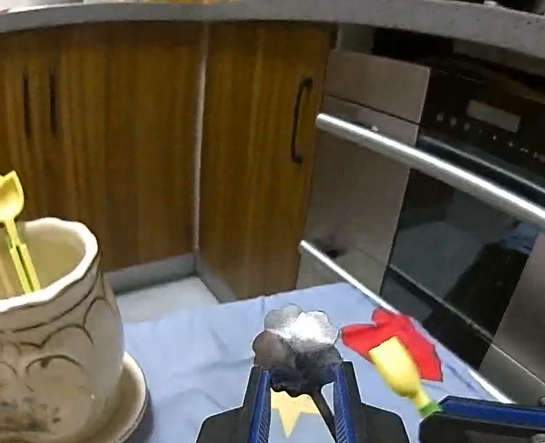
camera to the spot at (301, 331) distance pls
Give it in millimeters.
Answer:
About 135mm.
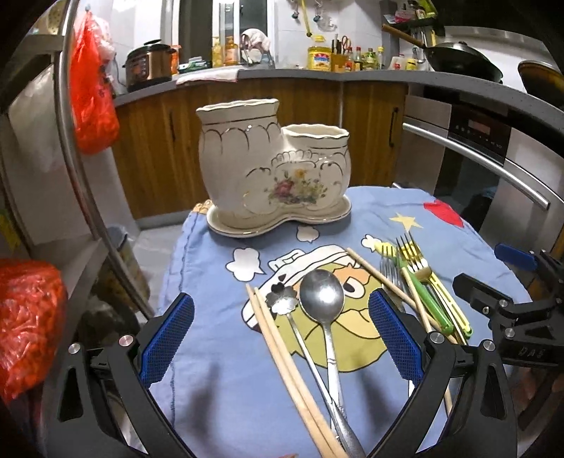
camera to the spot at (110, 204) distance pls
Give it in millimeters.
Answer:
About 816mm.
